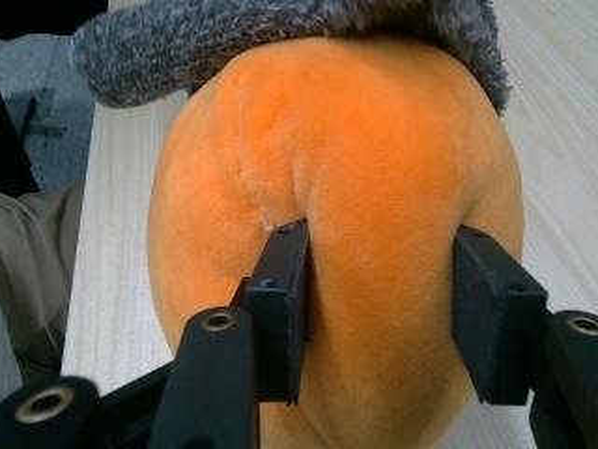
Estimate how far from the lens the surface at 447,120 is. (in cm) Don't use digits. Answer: nine centimetres
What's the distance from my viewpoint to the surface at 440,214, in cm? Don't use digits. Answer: eight centimetres
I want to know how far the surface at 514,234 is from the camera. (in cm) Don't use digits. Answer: eleven centimetres
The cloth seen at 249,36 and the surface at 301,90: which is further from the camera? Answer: the cloth seen at 249,36
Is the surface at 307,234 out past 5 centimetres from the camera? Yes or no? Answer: yes
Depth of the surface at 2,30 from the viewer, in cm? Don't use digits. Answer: one hundred twenty-five centimetres
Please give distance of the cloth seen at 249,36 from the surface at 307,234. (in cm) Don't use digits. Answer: seven centimetres
